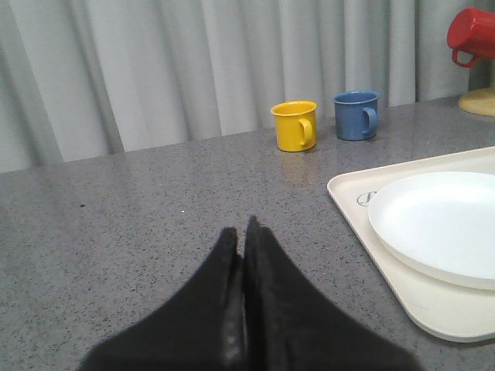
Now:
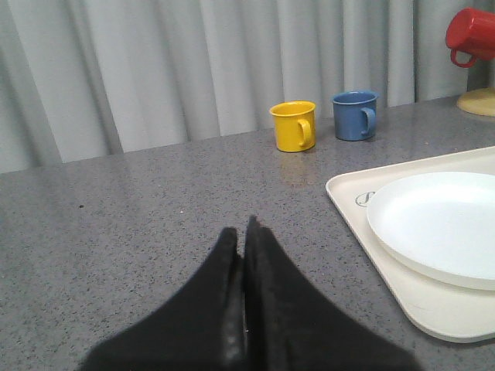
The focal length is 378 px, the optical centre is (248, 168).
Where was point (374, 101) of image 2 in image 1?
[375, 101]
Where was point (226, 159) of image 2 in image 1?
[227, 159]
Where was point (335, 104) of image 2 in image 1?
[336, 104]
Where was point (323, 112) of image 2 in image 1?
[324, 112]
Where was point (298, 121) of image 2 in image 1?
[300, 121]
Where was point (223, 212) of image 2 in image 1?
[224, 212]
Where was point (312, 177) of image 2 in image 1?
[314, 177]
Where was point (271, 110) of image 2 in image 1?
[272, 110]
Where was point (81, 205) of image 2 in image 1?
[82, 205]
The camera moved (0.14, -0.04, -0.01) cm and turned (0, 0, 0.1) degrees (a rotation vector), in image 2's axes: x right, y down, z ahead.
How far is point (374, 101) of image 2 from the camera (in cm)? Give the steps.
Match in image 1: (375, 101)
Lens distortion: small
Corrected for the turn = (375, 101) rotated by (0, 0, -0.1) degrees = (375, 101)
Parallax in x = 375 − 374 = 1 px, too small to triangulate
Depth by eye ≈ 61.9 cm
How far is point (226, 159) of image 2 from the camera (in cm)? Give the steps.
Match in image 1: (227, 159)
Lens distortion: small
Corrected for the turn = (227, 159) rotated by (0, 0, -0.1) degrees = (227, 159)
Parallax in x = 227 − 226 = 1 px, too small to triangulate
Depth by eye ≈ 65.7 cm
